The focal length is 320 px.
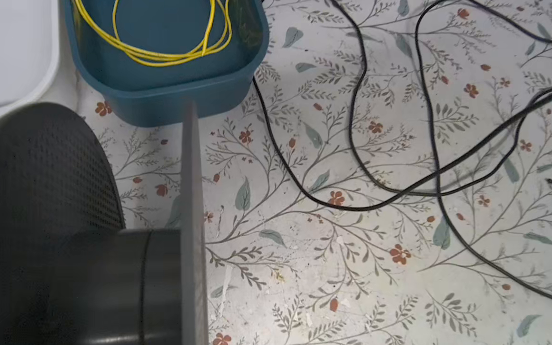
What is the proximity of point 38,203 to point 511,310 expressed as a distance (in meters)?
0.378

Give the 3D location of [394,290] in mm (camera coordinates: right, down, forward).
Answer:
(106, 101, 294)

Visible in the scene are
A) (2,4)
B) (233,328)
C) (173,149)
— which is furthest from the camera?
(2,4)

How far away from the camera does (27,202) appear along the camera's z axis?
0.106 meters

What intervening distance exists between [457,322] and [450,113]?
0.683 feet

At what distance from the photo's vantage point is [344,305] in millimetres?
280

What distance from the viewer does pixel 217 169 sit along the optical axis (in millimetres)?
308

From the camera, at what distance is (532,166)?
0.376 m

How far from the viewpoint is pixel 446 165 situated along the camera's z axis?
0.337 metres

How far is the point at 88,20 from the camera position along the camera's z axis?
29.5cm

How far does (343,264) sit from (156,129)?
0.216 meters

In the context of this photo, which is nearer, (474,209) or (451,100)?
(474,209)

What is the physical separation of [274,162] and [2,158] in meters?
0.241

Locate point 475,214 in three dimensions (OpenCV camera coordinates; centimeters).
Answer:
(19.6, 4.2, 34.0)

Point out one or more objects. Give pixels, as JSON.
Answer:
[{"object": "cord", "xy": [361, 80]}, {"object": "black perforated spool", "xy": [21, 253]}]

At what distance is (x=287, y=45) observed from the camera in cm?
38.2

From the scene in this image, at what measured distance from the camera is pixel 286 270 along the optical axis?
282mm

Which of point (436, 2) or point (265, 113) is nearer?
point (265, 113)
